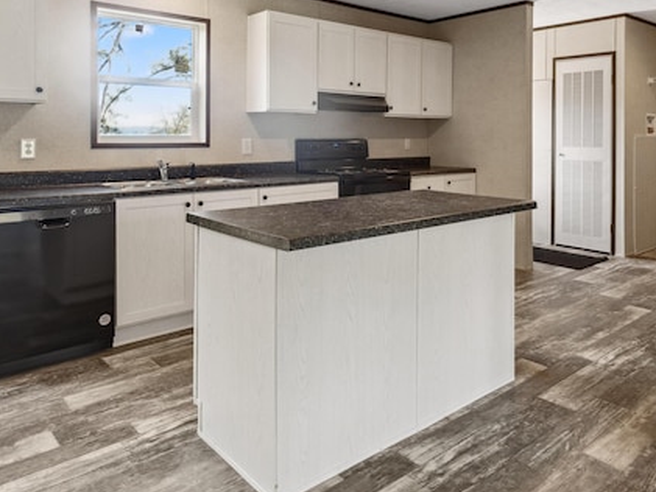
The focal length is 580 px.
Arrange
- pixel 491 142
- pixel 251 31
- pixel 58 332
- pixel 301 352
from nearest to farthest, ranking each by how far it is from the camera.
1. pixel 301 352
2. pixel 58 332
3. pixel 251 31
4. pixel 491 142

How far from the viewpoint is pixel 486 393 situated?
2.76 m

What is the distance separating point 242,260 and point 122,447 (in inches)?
38.6

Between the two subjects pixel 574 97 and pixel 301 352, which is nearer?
pixel 301 352

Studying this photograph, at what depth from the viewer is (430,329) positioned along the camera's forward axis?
95.6 inches

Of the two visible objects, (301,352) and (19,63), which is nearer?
(301,352)

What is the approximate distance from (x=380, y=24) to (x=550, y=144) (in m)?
2.50

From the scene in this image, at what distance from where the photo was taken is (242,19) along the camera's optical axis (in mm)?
4485

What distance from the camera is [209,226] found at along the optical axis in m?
2.21

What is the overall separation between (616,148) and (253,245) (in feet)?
16.9

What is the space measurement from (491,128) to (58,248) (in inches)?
152

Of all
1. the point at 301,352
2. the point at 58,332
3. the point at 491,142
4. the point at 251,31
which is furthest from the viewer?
the point at 491,142

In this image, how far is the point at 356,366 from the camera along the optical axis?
217 centimetres

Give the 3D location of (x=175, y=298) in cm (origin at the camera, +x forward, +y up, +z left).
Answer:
(380, -32, 95)

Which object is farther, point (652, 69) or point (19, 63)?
point (652, 69)

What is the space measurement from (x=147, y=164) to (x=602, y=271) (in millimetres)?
4065

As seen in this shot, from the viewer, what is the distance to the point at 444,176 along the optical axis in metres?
5.33

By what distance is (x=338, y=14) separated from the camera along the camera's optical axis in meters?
5.09

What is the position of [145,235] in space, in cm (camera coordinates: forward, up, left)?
(362, 7, 109)

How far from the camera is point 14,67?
3.32 metres

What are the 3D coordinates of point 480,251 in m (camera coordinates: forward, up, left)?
(2.60, -0.02, -0.70)

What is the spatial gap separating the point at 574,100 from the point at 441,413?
4836 millimetres

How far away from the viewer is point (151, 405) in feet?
9.26
